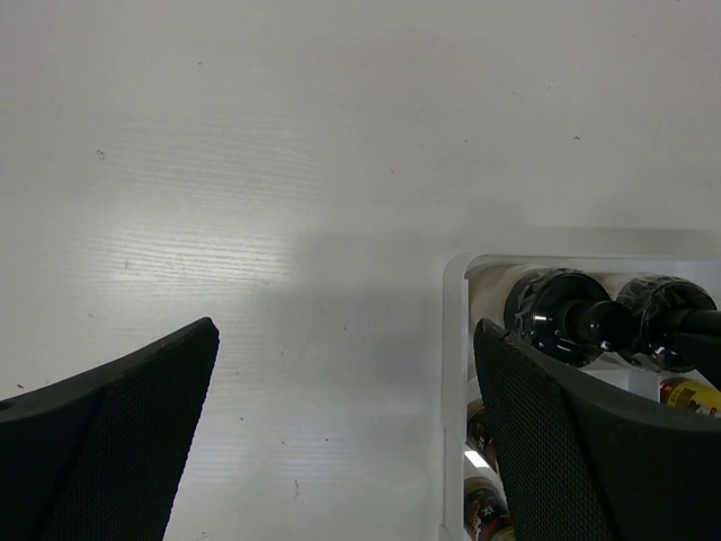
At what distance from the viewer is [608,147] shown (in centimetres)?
36.7

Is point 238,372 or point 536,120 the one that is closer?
point 238,372

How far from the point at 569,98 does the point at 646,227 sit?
12.6cm

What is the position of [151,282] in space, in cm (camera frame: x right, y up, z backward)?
(-15.2, -0.6, -32.1)

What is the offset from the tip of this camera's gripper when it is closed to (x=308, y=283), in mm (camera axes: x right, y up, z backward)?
(-34, 10, -187)

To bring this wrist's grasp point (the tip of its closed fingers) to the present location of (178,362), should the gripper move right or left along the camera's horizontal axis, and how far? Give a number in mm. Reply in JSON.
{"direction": "left", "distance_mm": 42}

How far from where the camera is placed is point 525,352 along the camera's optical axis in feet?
0.361

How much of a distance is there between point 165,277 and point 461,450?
24.8cm

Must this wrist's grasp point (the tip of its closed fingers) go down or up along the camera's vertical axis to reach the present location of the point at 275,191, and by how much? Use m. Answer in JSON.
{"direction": "up", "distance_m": 0.079}

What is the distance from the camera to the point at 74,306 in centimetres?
31.5

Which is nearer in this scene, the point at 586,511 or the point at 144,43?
the point at 586,511

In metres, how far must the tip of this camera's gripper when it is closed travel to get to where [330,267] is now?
0.191

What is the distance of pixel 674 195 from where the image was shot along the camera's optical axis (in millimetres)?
375

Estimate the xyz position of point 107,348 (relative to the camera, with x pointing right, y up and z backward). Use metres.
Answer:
(-0.183, -0.054, -0.318)

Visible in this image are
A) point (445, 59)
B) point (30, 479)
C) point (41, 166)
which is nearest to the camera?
point (30, 479)

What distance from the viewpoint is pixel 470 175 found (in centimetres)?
35.1

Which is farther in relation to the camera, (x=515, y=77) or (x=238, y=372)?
(x=515, y=77)

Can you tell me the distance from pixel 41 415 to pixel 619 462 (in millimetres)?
88

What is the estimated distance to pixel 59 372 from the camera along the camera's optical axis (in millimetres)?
314

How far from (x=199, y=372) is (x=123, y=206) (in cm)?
23.6

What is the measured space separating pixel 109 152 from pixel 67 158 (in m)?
0.029

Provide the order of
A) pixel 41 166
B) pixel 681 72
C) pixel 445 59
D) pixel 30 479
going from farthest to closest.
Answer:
1. pixel 681 72
2. pixel 445 59
3. pixel 41 166
4. pixel 30 479

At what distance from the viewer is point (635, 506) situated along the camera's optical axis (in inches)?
2.45

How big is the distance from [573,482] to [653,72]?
418 millimetres

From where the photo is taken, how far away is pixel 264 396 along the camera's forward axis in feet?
1.093

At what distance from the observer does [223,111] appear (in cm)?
32.6

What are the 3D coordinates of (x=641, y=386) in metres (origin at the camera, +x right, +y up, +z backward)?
(0.237, -0.094, -0.369)
